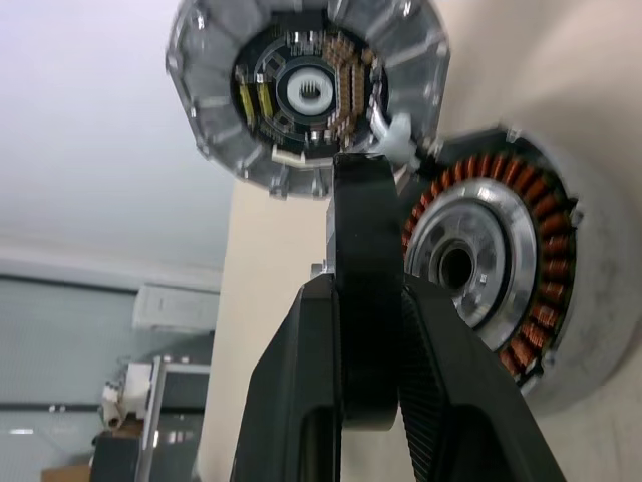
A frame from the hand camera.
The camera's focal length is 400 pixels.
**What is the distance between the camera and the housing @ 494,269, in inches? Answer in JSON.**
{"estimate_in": 4.5}

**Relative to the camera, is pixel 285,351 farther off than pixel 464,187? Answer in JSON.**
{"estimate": false}

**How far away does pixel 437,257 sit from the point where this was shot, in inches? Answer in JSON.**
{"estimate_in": 5.5}

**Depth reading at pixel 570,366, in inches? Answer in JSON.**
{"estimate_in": 3.7}

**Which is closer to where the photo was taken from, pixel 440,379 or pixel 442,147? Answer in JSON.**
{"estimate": "pixel 440,379"}

